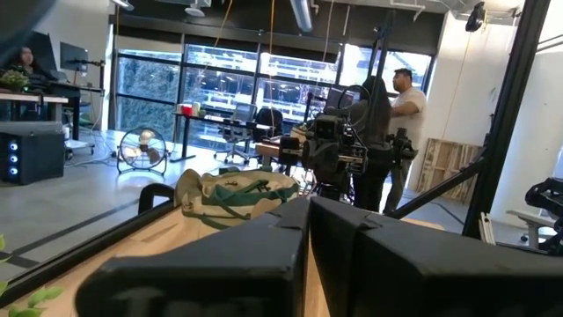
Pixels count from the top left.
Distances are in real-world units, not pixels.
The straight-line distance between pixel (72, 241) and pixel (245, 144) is 10.2 feet.
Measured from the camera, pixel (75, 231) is 6.8 feet away.
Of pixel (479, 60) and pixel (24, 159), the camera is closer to pixel (24, 159).
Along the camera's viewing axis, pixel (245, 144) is 15.7 feet out.
